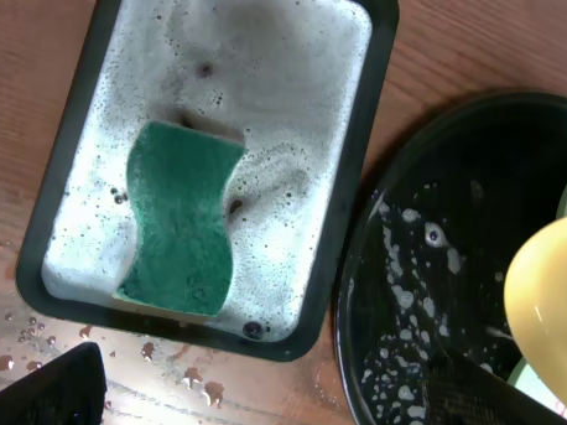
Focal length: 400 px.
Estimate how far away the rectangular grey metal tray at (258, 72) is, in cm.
26.7
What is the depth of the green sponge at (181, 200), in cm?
25.2
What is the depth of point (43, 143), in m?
0.261
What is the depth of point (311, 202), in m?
0.295
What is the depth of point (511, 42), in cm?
35.0
